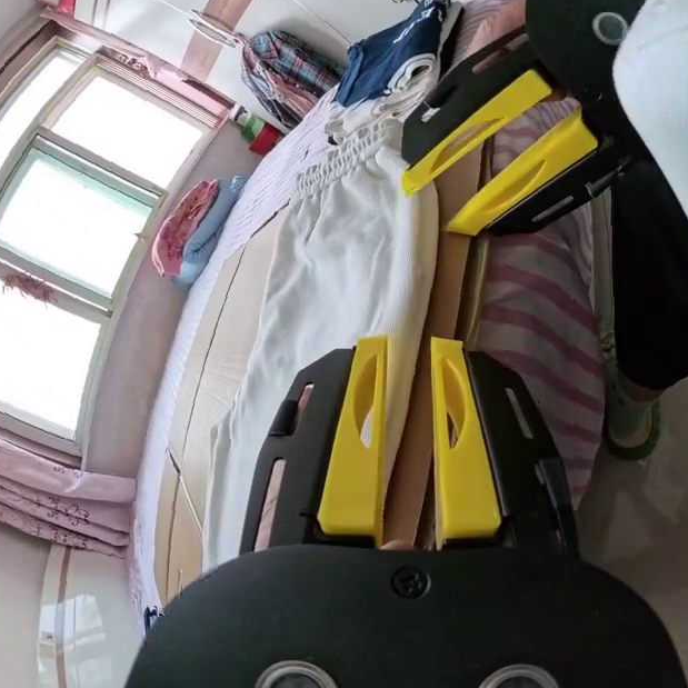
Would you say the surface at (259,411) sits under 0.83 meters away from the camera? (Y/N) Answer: Y
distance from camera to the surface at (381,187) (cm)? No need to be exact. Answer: 34 centimeters
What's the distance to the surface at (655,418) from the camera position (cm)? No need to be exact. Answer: 47 centimeters
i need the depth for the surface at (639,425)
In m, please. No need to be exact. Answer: 0.47 meters
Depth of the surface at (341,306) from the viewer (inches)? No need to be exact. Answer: 14 inches
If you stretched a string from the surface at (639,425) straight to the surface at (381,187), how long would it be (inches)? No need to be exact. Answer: 28 inches
